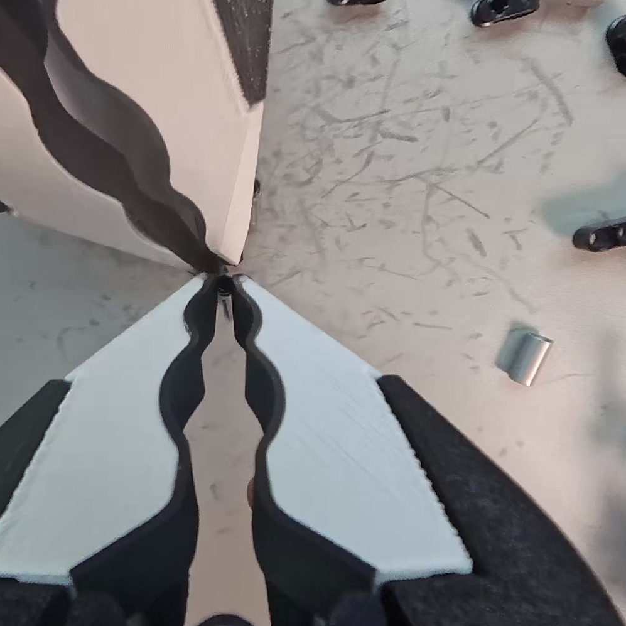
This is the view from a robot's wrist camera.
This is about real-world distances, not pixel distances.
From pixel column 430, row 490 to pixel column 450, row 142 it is 0.12 metres.
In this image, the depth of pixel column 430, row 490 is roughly 0.08 metres.
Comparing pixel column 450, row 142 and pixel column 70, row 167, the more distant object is pixel column 450, row 142.
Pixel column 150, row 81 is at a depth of 0.09 metres.
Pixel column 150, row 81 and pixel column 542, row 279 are 0.14 metres apart.
